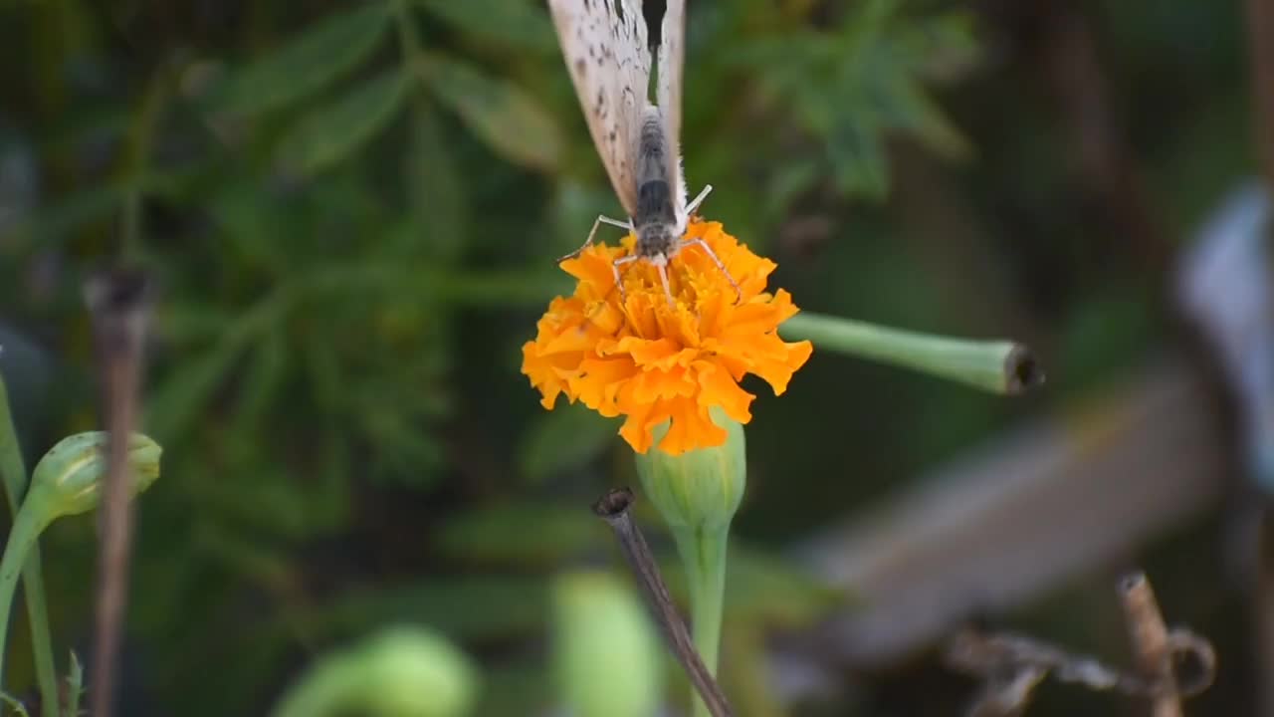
Query: What's the camera depth reading for the orange marigold flower at [665, 340]? Answer in cm.
Result: 36.3
Query: Edge to edge, how wide is the orange marigold flower at [665, 340]? Answer in cm.
Result: 4.2
Query: What distance separates the green flower bud at [88, 472] from the camera? Answer in cm.
Result: 32.8
Query: The green flower bud at [88, 472]: how wide? Answer in cm.
Result: 1.0
Query: The green flower bud at [88, 472] to the cut green stalk at [925, 351], how far? Answer in cm.
Result: 12.8
